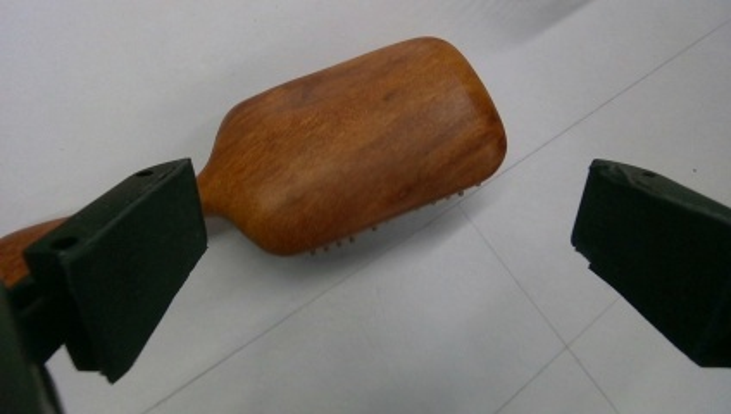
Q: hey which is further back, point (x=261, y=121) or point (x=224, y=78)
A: Probably point (x=224, y=78).
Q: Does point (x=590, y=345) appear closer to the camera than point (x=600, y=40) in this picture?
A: yep
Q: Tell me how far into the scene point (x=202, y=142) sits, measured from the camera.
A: 203 mm from the camera.
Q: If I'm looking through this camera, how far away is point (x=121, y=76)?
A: Depth: 210 mm.
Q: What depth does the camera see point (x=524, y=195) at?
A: Roughly 216 mm.
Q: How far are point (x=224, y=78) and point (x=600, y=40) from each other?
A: Looks like 256 mm.
